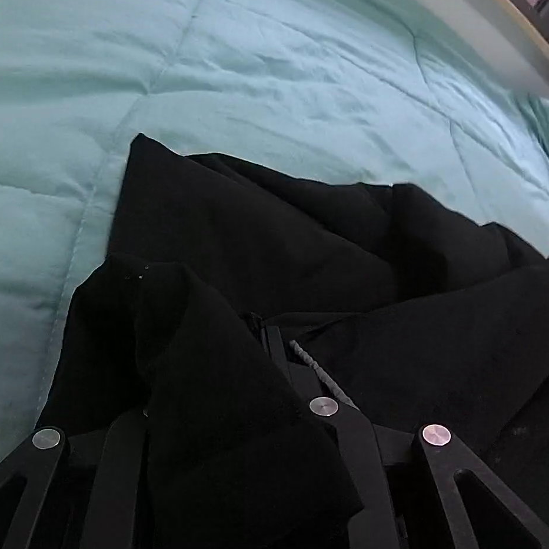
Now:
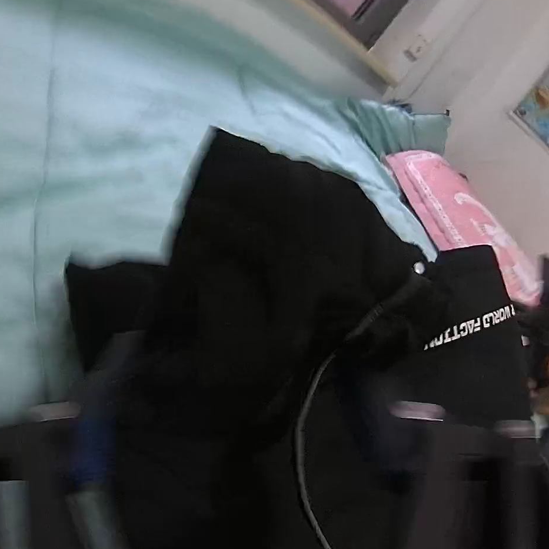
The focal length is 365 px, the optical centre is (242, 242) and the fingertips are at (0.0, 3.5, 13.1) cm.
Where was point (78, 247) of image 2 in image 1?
[171, 133]
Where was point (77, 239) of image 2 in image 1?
[174, 128]
